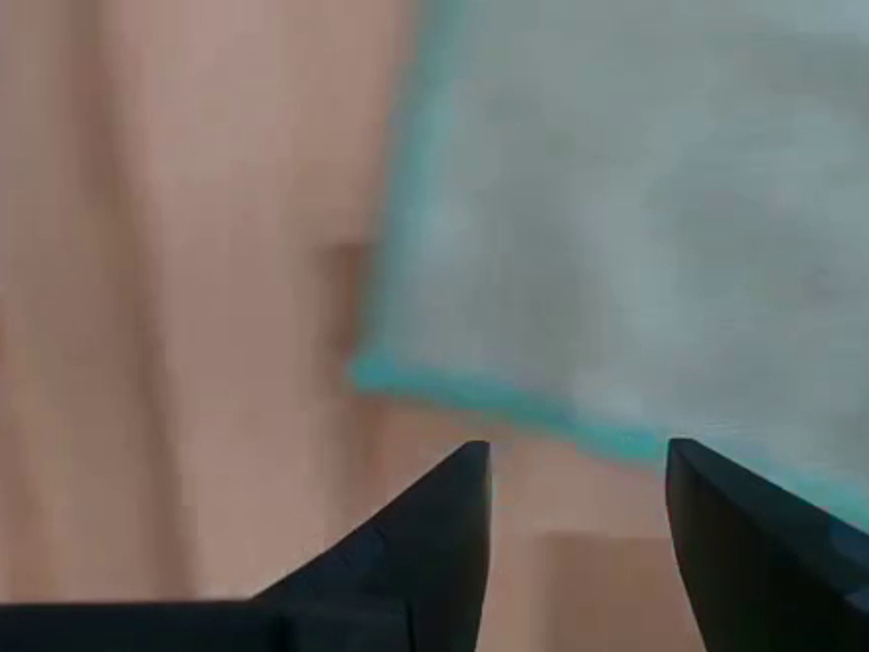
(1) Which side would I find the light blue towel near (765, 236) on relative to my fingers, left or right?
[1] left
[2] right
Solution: 2
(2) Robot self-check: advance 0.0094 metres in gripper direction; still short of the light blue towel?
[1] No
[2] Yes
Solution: 2
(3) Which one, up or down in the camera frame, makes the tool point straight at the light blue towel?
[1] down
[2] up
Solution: 2
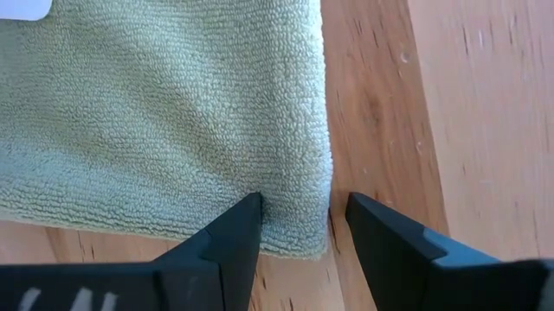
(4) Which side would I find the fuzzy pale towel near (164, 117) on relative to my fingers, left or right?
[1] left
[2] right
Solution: 1
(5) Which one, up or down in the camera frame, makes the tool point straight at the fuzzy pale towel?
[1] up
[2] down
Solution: 1
